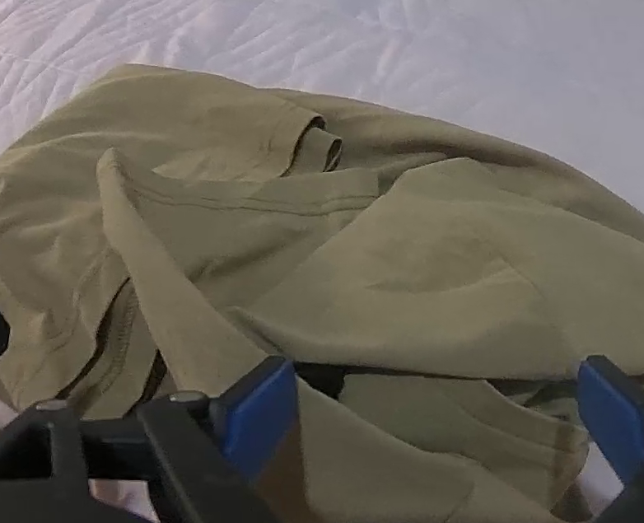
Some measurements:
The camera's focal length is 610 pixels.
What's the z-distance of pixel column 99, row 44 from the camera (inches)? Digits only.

17

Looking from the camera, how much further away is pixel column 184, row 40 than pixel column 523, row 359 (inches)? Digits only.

10

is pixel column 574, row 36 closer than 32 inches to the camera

Yep

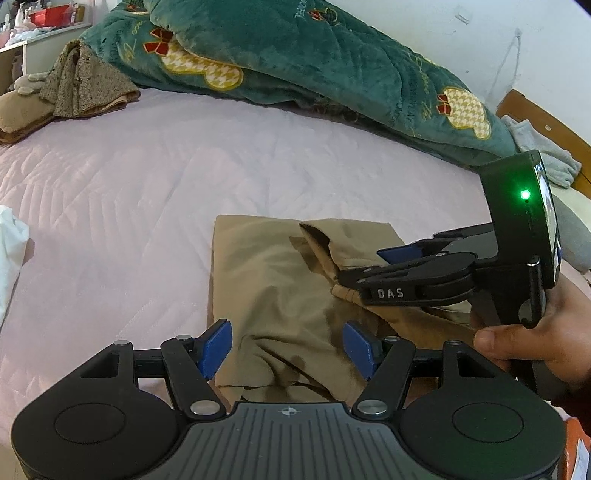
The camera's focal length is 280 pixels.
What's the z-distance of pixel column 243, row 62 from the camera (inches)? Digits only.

22

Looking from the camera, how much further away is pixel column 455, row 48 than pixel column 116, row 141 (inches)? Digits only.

25

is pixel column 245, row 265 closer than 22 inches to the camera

Yep

